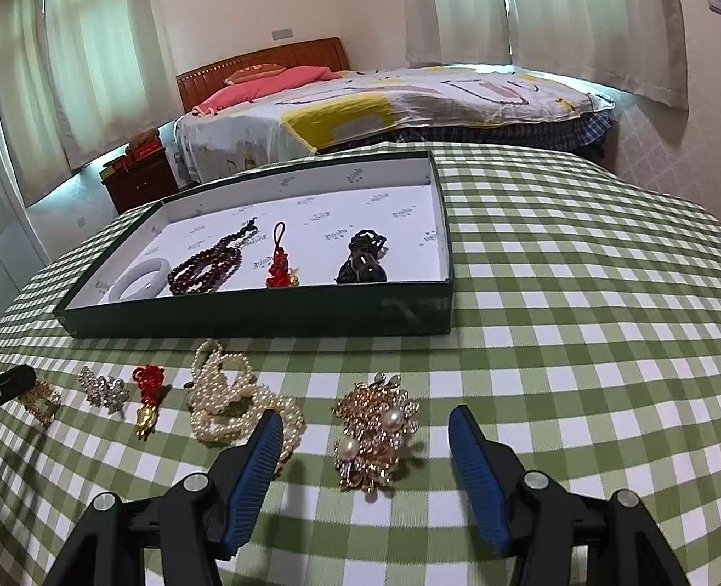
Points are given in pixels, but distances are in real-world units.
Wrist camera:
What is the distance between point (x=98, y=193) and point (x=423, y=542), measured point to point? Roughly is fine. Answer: 273 centimeters
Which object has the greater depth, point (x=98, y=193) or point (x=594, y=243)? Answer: point (x=98, y=193)
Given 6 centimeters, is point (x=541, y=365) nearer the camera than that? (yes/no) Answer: no
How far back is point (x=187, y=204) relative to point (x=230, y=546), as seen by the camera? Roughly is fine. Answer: 31 centimeters
